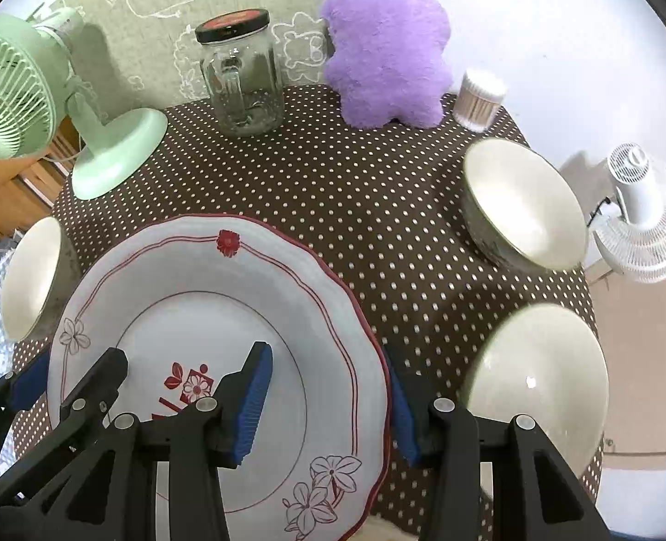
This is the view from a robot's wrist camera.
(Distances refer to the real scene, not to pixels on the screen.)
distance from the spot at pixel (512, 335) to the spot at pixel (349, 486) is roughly 11.8 centimeters
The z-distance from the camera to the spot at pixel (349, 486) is 8.0 centimeters.
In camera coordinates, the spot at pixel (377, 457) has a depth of 8.2 centimeters.
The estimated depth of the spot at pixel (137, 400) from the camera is 10.8 centimeters.
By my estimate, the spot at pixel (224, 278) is 12.6 centimeters from the camera.
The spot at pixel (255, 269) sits 12.0 centimeters from the camera.
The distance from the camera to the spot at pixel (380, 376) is 9.3 centimeters.
